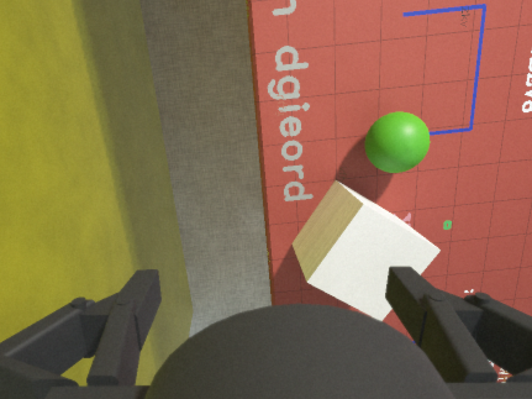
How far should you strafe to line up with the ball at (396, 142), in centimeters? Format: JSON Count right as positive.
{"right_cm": 8.2}
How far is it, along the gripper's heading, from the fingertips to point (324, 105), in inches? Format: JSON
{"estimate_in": 5.1}
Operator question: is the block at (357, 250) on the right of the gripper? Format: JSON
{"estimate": true}
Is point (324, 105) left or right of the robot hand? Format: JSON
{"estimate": "right"}
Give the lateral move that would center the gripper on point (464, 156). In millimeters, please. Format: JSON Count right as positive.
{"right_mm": 150}
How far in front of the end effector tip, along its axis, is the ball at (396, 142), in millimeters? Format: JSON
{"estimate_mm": 92}
